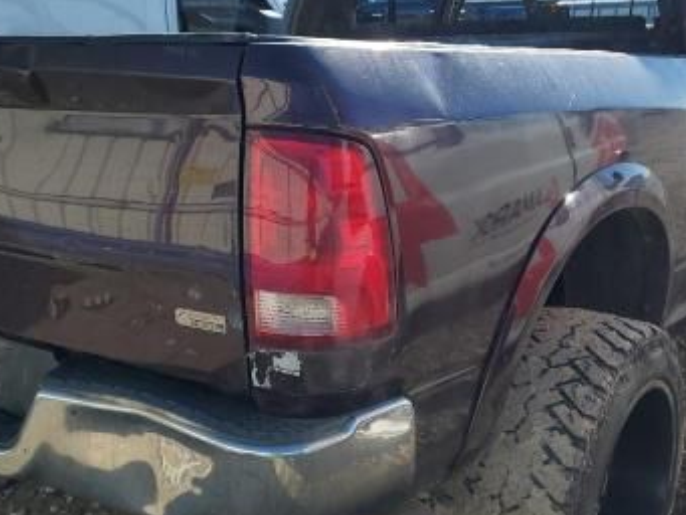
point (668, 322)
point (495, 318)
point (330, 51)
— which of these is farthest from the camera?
point (668, 322)

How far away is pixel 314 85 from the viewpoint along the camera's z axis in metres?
1.67

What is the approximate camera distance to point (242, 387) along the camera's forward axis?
180 cm

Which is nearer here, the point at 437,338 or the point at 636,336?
the point at 437,338

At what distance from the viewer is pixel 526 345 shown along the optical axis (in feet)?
7.46

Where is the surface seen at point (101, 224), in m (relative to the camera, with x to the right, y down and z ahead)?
(-0.47, -0.06, 1.90)

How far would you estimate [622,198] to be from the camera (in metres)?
2.46

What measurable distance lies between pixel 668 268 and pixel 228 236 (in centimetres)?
161

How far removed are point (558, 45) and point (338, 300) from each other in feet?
7.32

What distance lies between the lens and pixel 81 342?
2.01 metres

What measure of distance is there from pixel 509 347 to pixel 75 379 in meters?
0.91

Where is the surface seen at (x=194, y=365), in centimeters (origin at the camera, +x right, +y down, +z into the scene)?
(-28, 20, 185)

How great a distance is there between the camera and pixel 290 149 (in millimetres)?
1678

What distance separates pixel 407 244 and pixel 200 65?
1.60 ft

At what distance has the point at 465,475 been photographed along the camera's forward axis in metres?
2.22

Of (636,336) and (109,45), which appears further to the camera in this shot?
(636,336)

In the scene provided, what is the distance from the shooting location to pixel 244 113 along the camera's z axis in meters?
1.70

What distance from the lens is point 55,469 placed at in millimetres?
1962

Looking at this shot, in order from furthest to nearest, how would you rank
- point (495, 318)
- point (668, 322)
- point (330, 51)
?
point (668, 322)
point (495, 318)
point (330, 51)

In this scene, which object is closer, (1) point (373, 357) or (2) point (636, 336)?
(1) point (373, 357)

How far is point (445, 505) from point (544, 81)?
98 cm

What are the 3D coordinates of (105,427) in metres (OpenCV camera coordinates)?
(-0.45, 0.32, 1.85)

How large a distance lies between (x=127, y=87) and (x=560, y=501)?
126 cm
